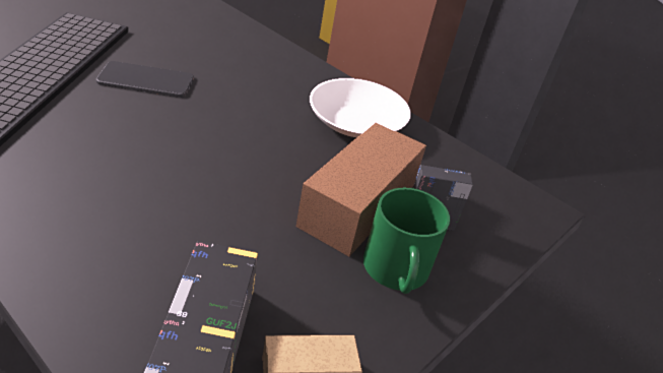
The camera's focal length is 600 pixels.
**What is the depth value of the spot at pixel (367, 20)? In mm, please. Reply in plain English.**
From where the picture was taken, the spot at pixel (367, 20) is about 2137 millimeters away.

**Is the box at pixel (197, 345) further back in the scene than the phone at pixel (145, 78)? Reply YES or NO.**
NO.

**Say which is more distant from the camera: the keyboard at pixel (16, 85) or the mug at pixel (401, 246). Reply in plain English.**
Looking at the keyboard at pixel (16, 85) and the mug at pixel (401, 246), the one further back is the keyboard.

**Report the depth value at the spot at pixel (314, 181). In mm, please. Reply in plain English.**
The camera is separated from the spot at pixel (314, 181) by 771 millimeters.

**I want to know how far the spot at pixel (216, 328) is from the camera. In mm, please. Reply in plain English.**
In camera coordinates, the spot at pixel (216, 328) has a depth of 587 millimeters.

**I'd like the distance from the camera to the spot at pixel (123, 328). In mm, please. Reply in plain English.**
The spot at pixel (123, 328) sits 646 millimeters from the camera.

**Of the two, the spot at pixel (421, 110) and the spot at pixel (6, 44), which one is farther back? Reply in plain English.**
When the spot at pixel (421, 110) and the spot at pixel (6, 44) are compared by camera distance, the farther is the spot at pixel (421, 110).

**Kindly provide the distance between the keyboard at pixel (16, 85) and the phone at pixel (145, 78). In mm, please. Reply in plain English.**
The keyboard at pixel (16, 85) and the phone at pixel (145, 78) sit about 203 millimeters from each other.

